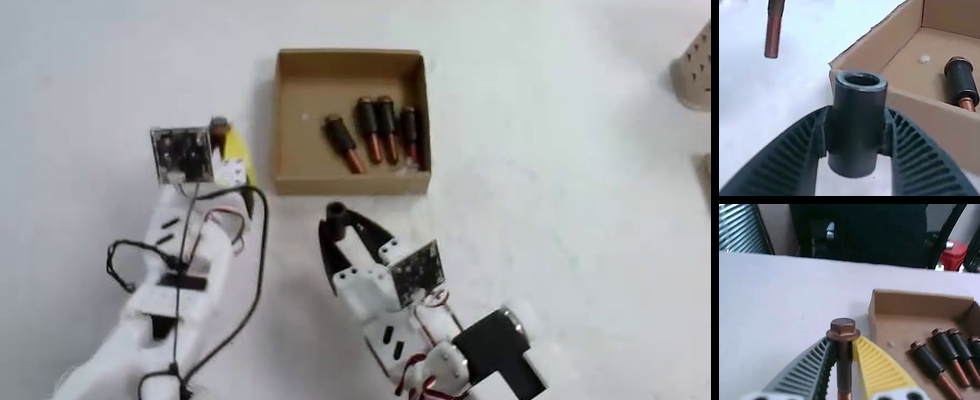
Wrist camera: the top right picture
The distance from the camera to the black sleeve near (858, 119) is 11.5 cm.
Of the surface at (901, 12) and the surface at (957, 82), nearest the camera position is the surface at (957, 82).
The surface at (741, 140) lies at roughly 22.7 cm from the camera.
